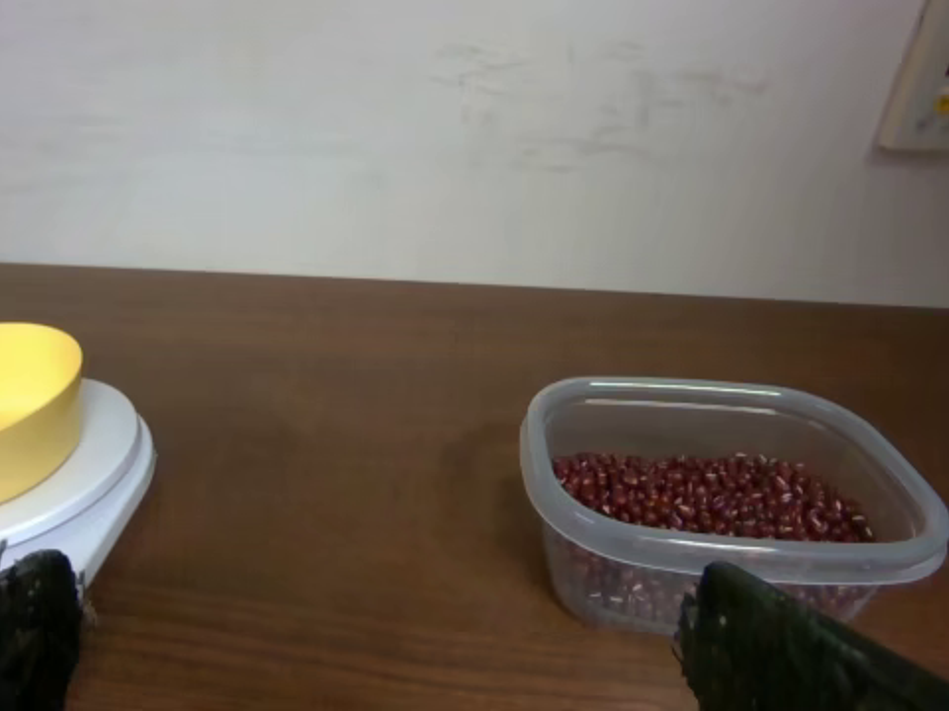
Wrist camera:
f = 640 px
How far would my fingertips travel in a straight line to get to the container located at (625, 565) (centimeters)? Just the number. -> 18.7
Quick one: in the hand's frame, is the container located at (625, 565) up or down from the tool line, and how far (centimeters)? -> down 10.8
